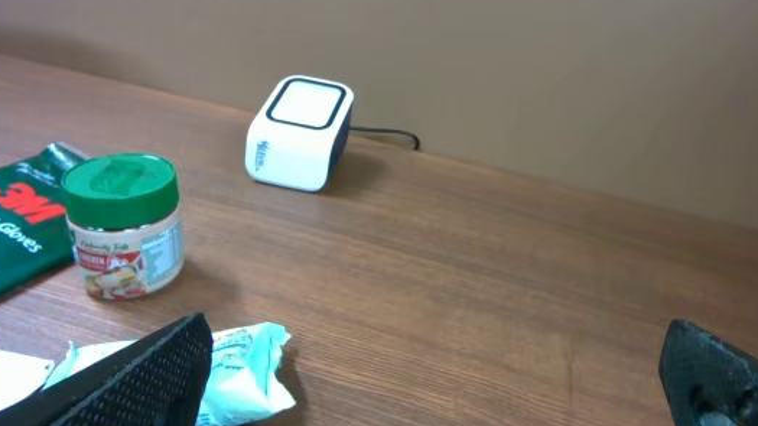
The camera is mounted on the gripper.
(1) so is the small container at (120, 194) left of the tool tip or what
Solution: yes
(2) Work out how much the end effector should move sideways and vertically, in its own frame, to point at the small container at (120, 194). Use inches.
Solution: left: 7.9 inches, then down: 2.6 inches
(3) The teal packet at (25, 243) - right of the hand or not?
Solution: no
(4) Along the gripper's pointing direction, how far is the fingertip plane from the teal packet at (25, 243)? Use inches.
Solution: roughly 8.2 inches
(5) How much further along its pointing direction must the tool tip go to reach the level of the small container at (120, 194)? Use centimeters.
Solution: roughly 18.8 centimeters
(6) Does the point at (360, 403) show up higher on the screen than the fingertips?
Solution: no
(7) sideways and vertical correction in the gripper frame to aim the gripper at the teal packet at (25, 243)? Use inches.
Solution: left: 11.7 inches, then down: 4.6 inches
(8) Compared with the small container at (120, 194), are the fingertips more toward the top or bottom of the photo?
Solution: bottom
